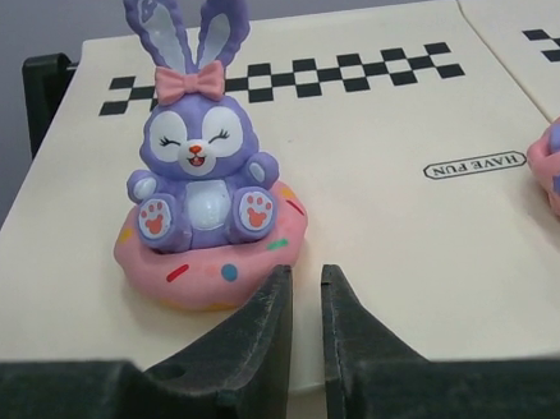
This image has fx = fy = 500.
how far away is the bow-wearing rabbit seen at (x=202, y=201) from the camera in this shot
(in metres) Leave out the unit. 0.155
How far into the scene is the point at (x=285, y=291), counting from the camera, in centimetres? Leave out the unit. 12.8
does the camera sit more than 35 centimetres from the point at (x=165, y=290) no
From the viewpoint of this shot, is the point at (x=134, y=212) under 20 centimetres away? yes
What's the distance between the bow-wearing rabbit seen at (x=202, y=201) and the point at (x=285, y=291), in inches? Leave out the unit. 1.7
